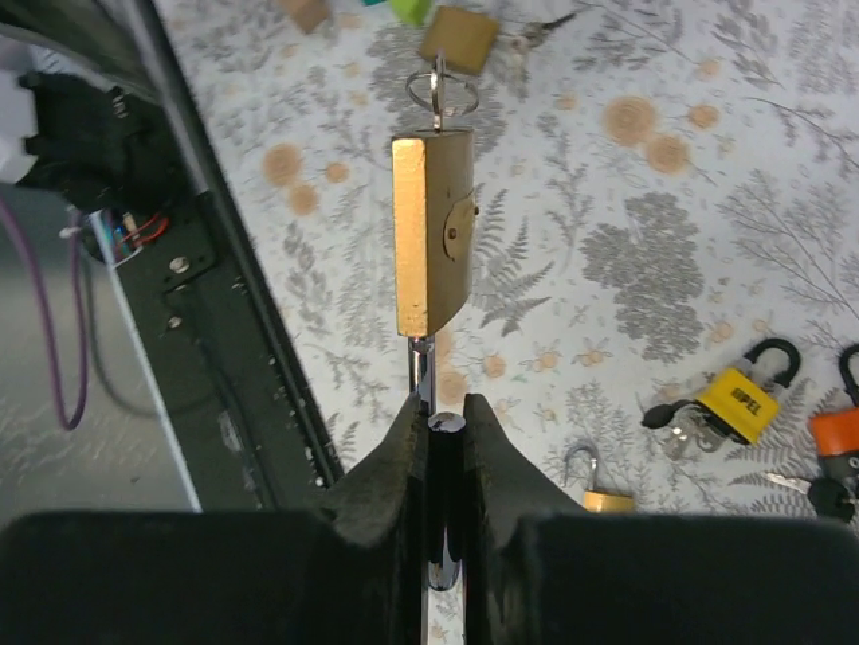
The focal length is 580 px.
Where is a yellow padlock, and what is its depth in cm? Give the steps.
Pixel: (740, 409)
Edges: (717, 430), (793, 348)
Size in the image = √((793 - 717)² + (430 - 348)²) = 112 px
Real size ≈ 8.3 cm
Depth = focal length · real size / size in the image = 580 · 8.3 / 112 = 43.0 cm
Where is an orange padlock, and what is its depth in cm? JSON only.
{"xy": [858, 450], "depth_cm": 38.6}
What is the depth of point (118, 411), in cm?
55.5
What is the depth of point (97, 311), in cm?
56.9
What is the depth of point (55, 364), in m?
0.58
